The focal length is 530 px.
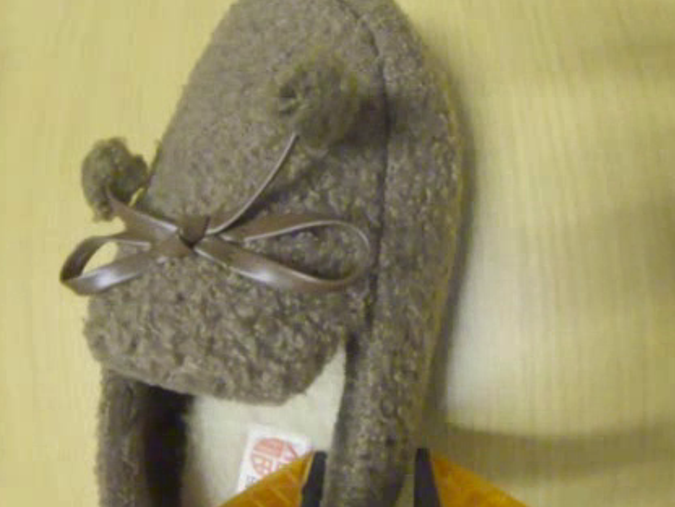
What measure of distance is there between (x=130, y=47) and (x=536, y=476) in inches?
10.83

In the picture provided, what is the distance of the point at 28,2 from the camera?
0.879 feet

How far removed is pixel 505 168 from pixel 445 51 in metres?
0.059

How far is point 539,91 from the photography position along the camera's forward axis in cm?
17.6

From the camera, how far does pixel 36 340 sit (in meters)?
0.224

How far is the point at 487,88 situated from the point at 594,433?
14.6cm

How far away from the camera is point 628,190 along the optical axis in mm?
164

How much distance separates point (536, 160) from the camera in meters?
0.174

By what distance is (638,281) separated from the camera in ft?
0.523

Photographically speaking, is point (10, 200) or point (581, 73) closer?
point (581, 73)

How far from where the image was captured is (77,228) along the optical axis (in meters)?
0.224

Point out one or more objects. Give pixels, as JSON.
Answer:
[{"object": "brown fleecy slipper", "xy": [291, 257]}]

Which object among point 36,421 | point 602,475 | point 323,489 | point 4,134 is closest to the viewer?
point 323,489

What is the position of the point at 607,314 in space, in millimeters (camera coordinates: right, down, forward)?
(90, 23, 161)

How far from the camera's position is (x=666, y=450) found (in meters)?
0.148

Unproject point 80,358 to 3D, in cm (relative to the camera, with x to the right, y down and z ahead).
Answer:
(-11.6, 5.3, 21.5)

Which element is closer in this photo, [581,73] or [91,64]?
[581,73]

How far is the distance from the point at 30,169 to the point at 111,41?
85 mm
